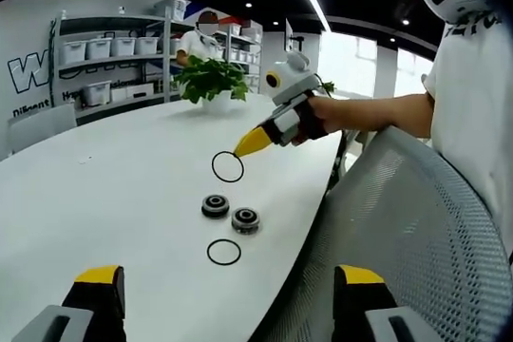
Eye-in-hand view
Q: Camera distance of the green plant at (x=208, y=78) in millimetres? Digits only.
A: 844
Q: Quick check: width of the small metal wheel at (x=244, y=220) in millimetres? Digits only.
A: 38
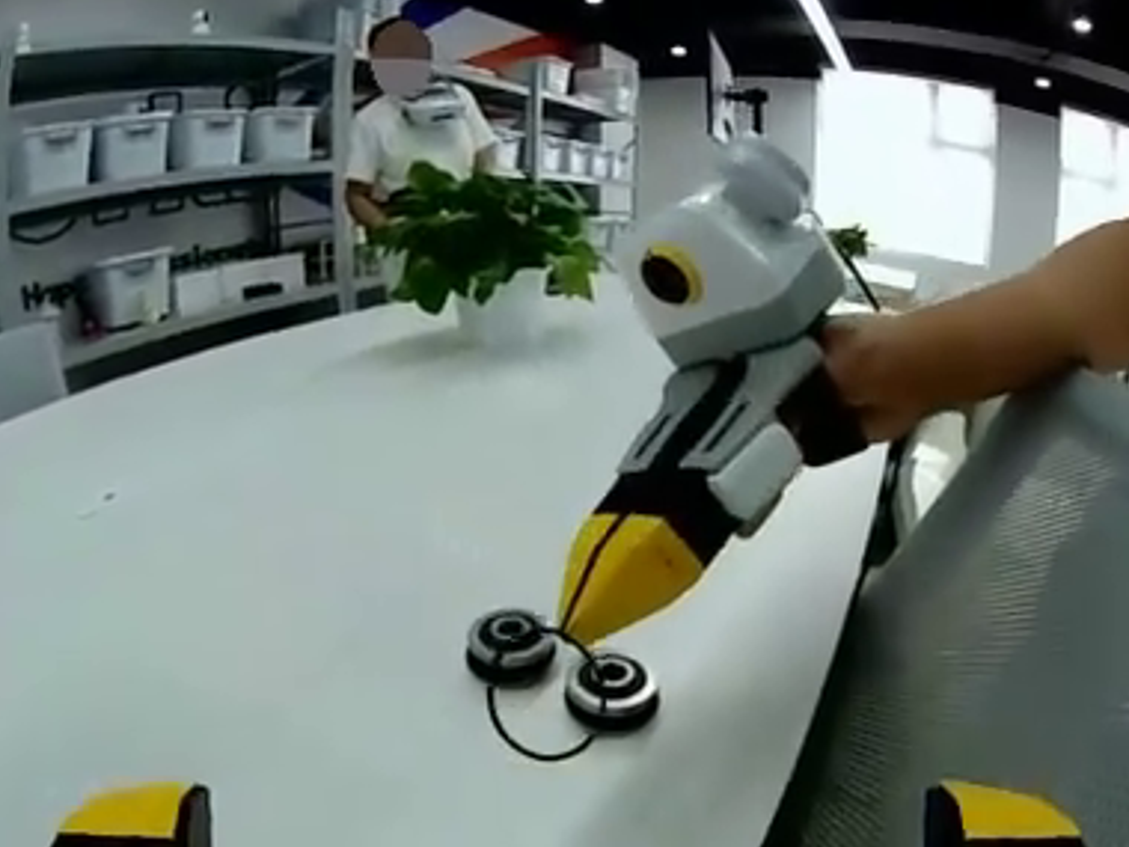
Q: Camera distance of the green plant at (x=464, y=236) in millimetres? Digits only.
A: 854
